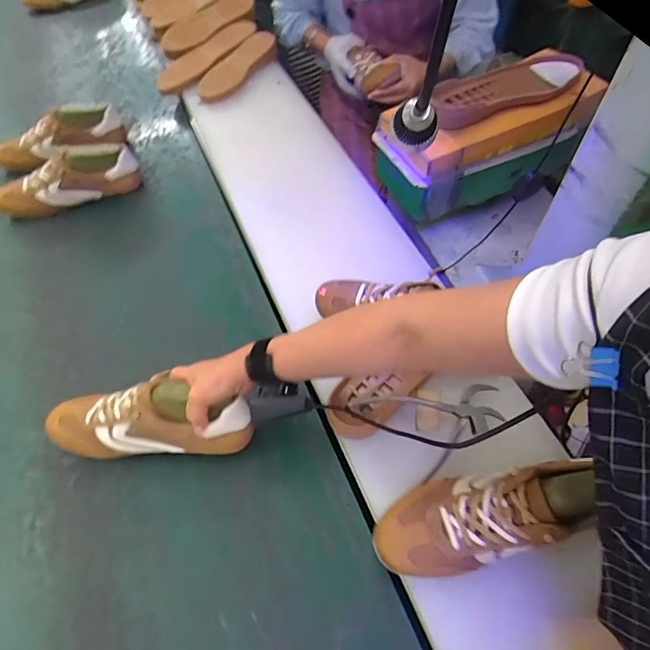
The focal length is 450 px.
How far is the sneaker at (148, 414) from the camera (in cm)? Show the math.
Edge pixels: (45, 422), (251, 415)
Actual span parallel to the image plane ~ 26.8 cm
Span in pixels = sqrt((251 - 45)**2 + (422 - 415)**2) = 206 px
Depth = focal length * actual span / span in pixels = 450 * 26.8 / 206 = 58.5 cm
